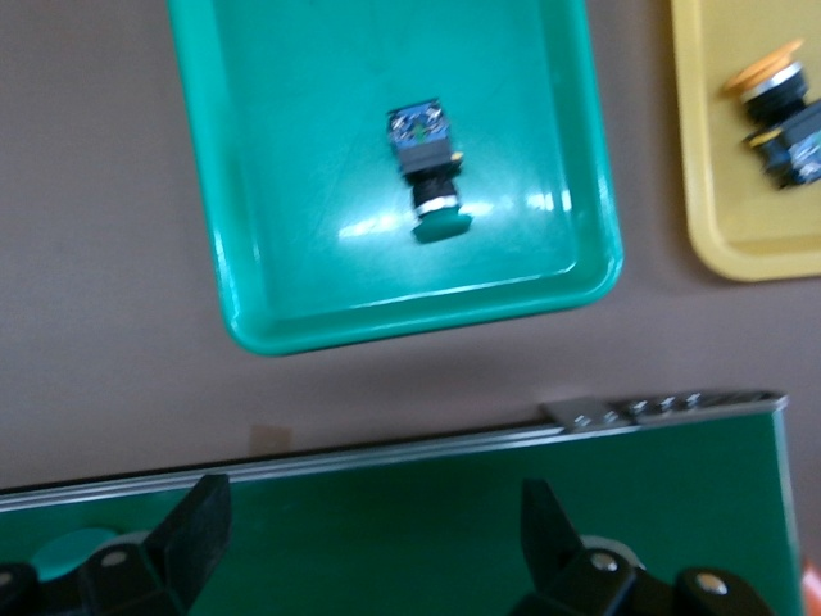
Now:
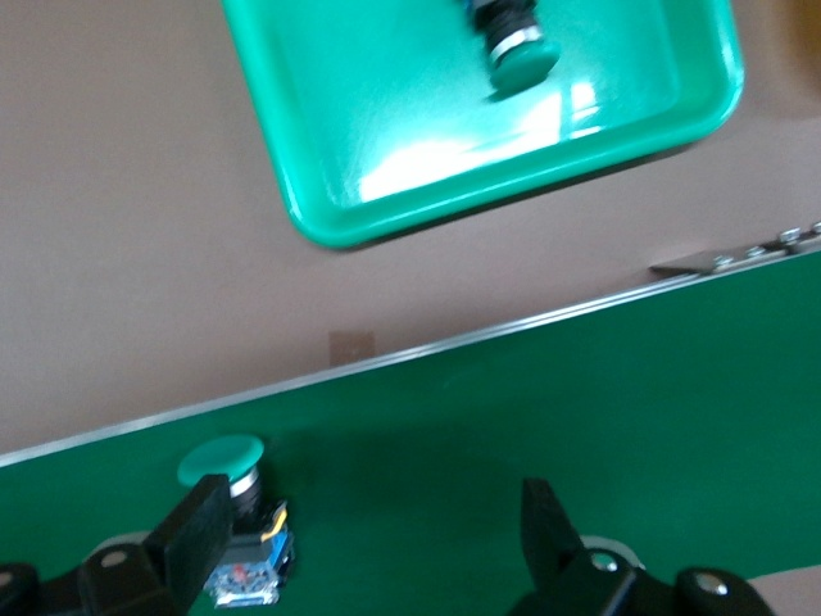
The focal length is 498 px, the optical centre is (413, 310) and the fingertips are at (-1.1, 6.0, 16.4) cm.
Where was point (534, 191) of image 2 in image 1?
[445, 328]
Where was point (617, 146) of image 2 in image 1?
[517, 302]
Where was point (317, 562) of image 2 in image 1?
out of view
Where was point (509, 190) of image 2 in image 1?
[425, 326]
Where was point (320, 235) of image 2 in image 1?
[251, 344]
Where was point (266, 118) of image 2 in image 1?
[215, 233]
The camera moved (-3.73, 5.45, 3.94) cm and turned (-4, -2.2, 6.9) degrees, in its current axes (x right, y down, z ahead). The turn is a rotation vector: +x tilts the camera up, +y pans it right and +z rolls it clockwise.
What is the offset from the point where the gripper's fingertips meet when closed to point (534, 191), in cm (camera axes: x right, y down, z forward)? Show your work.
In image 1: (445, 328)
Lens distortion: small
With the camera's turn undone = (445, 328) rotated by (4, 2.2, -6.9) degrees = (464, 288)
Parallax in y = 288 - 191 = 97 px
Pixels from centre = 288 - 310 = -22 px
Depth = (focal length · move down - pixels from centre · move ahead) / parallax = (498 · 5.45 - (-22) · 3.94) / 97 = (2714.1 - (-86.68)) / 97 = 2800.78 / 97 = 28.9 cm
Right of the camera = (x - centre x) · depth / focal length = (534 - 413) · 28.9 / 498 = 7.0 cm
Down from the camera = (y - centre y) · depth / focal length = (191 - 310) · 28.9 / 498 = -6.9 cm
From the fingertips = (right, down, depth) - fingertips = (7.0, -6.9, 28.9) - (-1.1, 6.0, 16.4) = (8.1, -12.9, 12.5) cm
If I closed now, would that point be between the fingertips? no
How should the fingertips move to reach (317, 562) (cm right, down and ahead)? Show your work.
In image 1: out of view, so can't triangulate
Depth ≈ 25.8 cm
Right of the camera = (x - centre x) · depth / focal length = (317 - 413) · 25.8 / 498 = -5.0 cm
Down from the camera = (y - centre y) · depth / focal length = (562 - 310) · 25.8 / 498 = 13.1 cm
From the fingertips = (right, down, depth) - fingertips = (-5.0, 13.1, 25.8) - (-1.1, 6.0, 16.4) = (-3.9, 7.1, 9.4) cm
If I closed now, would that point be between the fingertips? no
